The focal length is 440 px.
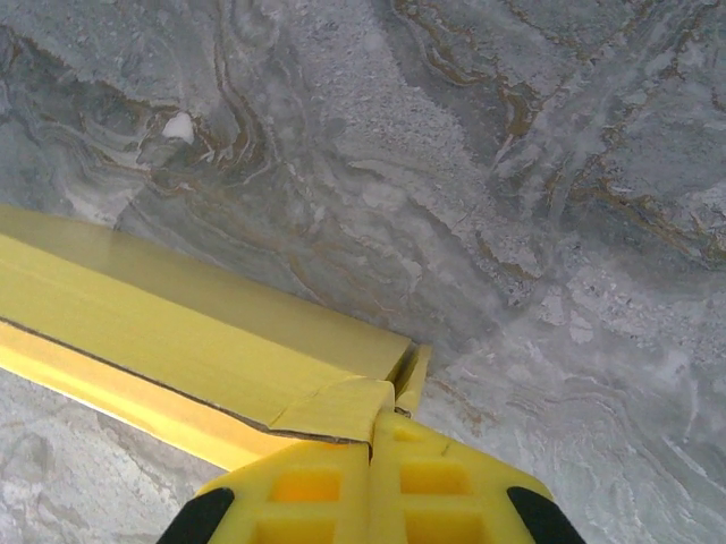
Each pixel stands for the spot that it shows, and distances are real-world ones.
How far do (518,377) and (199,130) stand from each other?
0.761ft

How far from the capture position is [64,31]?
0.288 meters

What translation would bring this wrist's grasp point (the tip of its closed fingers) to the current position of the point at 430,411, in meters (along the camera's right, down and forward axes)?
(0.034, 0.038, 0.140)

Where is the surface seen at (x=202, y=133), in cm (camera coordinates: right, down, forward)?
(-9.8, -8.5, 26.7)

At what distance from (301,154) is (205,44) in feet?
0.318

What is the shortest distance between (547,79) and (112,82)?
264mm

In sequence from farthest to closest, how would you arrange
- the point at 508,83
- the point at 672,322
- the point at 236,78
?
the point at 236,78, the point at 508,83, the point at 672,322

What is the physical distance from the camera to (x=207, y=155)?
10.45 inches

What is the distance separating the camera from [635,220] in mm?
227

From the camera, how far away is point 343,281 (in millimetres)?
246

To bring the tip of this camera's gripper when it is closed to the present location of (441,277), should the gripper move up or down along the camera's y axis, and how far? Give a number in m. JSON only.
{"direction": "up", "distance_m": 0.033}

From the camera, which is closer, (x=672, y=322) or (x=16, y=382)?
(x=672, y=322)

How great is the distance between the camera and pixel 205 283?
0.757 feet

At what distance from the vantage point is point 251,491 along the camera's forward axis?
0.064m

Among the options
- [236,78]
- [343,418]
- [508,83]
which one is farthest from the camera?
[236,78]

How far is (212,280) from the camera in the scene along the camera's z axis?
0.237 meters

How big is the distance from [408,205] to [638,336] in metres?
0.135

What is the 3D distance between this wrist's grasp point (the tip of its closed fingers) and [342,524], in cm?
3.7

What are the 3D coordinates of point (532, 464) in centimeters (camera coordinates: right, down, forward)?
(8.5, 9.8, 22.4)

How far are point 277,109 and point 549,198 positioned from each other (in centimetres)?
16.3

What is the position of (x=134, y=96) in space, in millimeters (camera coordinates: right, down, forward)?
(-145, -111, 276)

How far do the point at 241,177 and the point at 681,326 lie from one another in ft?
0.818

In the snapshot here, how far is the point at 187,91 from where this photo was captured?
0.271m

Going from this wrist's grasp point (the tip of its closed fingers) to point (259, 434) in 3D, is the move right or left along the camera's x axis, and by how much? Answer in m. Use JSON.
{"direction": "left", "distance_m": 0.024}

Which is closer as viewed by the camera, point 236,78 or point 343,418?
point 343,418

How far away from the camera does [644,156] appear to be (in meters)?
0.229

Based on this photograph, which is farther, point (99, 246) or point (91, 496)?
point (91, 496)
